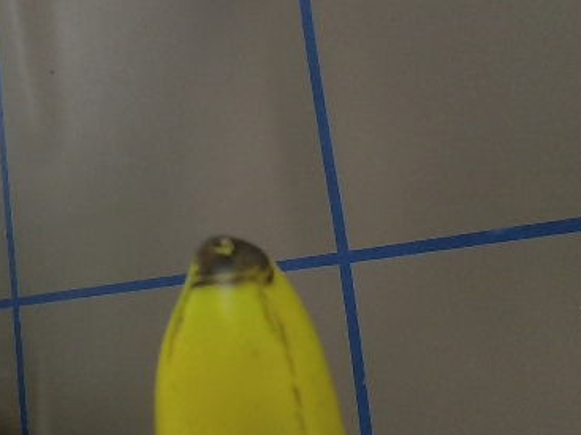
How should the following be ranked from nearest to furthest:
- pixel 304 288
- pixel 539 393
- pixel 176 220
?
1. pixel 539 393
2. pixel 304 288
3. pixel 176 220

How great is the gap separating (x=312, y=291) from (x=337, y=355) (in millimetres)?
57

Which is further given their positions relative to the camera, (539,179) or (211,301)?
(539,179)

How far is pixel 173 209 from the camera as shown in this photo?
0.701m

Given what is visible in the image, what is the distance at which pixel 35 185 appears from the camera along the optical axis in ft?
2.588

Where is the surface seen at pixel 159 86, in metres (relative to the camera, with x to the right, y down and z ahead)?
(-0.130, -0.130, 0.715)

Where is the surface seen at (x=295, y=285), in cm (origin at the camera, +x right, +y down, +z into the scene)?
(0.4, 5.9, 63.8)

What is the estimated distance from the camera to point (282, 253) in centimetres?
64.5

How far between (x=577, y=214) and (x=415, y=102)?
0.148m

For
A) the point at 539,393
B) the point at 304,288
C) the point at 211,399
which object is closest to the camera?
the point at 211,399

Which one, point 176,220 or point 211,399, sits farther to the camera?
point 176,220

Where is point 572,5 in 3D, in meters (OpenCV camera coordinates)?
(0.200, -0.152, 0.549)

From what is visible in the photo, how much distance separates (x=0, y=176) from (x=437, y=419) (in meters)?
0.546

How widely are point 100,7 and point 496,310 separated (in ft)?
1.625

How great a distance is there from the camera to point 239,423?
0.130m

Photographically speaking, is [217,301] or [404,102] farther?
[404,102]

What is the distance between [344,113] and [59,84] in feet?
1.112

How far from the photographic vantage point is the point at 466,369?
571 millimetres

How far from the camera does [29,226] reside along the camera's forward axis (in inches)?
31.17

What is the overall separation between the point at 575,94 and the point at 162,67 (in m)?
0.374

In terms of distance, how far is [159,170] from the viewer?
28.00 inches

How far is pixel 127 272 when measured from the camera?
72.4 centimetres

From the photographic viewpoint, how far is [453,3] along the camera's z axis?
58.7 centimetres
